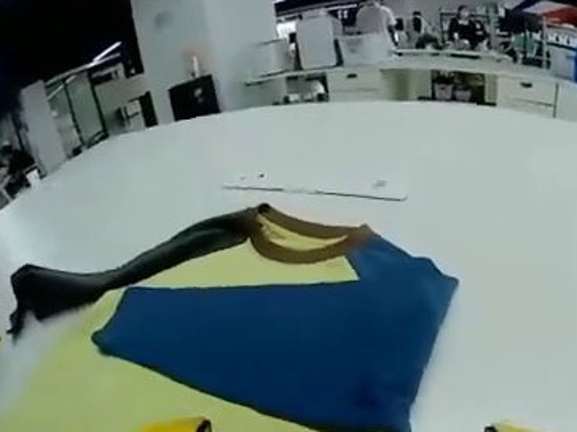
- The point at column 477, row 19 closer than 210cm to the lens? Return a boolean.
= false
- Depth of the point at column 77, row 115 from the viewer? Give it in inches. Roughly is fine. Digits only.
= 193
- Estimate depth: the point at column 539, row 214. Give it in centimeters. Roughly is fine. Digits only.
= 32
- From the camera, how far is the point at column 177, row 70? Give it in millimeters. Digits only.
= 2639
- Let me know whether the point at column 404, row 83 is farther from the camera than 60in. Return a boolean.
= true
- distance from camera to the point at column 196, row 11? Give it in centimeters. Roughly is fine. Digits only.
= 230
